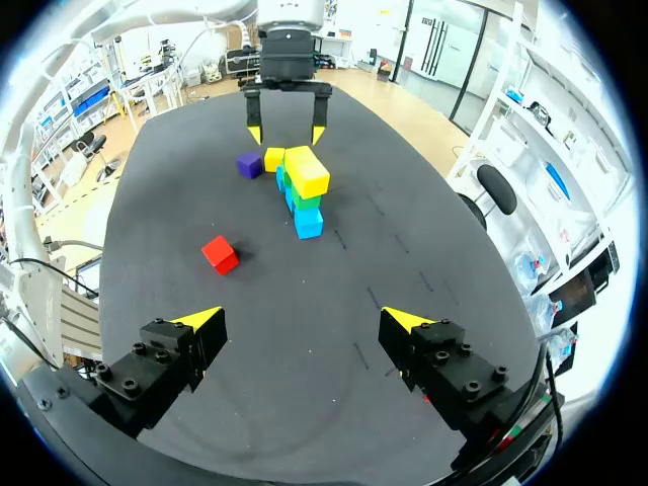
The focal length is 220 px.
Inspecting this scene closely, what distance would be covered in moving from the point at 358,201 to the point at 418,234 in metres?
0.107

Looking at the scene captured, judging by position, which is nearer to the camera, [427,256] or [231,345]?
[231,345]

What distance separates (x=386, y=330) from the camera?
9.7 cm

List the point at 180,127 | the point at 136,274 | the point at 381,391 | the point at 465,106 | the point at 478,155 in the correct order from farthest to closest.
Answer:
the point at 465,106 > the point at 478,155 > the point at 180,127 > the point at 136,274 > the point at 381,391

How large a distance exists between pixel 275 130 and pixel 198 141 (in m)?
0.175

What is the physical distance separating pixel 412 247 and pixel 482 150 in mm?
1320

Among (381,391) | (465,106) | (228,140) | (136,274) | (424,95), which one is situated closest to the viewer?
(381,391)

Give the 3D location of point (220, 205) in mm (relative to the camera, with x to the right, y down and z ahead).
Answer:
(-136, -47, 302)

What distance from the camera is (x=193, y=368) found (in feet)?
0.206

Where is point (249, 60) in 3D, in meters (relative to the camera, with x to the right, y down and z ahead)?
(-0.956, -2.765, 2.414)

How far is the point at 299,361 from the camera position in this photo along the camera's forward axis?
19.8 cm

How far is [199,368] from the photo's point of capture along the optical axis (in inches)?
2.68

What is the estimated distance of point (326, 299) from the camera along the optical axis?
0.785 ft

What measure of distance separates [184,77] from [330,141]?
3.821 metres

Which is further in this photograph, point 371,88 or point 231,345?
point 371,88

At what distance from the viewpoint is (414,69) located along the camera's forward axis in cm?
280.0

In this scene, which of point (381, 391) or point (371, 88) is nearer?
point (381, 391)

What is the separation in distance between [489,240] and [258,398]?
1.485 feet

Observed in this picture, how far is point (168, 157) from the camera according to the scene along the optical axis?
364 mm

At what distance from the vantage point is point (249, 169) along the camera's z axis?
317mm

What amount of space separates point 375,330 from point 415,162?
0.358m

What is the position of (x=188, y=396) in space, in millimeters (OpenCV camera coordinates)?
(-135, 178, 158)

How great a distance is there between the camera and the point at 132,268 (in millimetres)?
230
